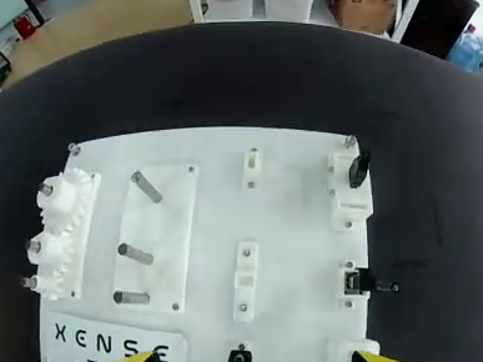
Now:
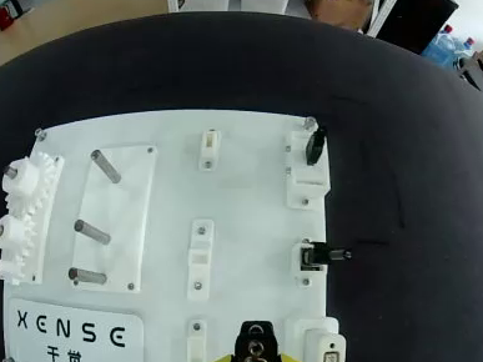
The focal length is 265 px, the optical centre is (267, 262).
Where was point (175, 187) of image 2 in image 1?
[218, 208]
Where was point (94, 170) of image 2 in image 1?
[133, 189]
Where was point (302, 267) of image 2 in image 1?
[346, 291]
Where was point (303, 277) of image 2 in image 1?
[346, 300]
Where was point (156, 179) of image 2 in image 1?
[199, 199]
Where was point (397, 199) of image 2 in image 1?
[435, 218]
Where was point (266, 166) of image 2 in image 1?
[309, 187]
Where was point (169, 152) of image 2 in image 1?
[210, 172]
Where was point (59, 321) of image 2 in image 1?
[99, 336]
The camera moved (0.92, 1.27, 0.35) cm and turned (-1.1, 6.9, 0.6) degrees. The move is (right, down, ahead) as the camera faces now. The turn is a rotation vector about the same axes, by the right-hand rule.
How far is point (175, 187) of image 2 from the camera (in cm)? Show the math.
In image 1: (218, 208)
Lens distortion: too large to triangulate
Depth ≈ 19.1 cm
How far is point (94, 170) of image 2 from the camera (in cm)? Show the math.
In image 1: (133, 189)
Lens distortion: too large to triangulate
Depth ≈ 17.8 cm
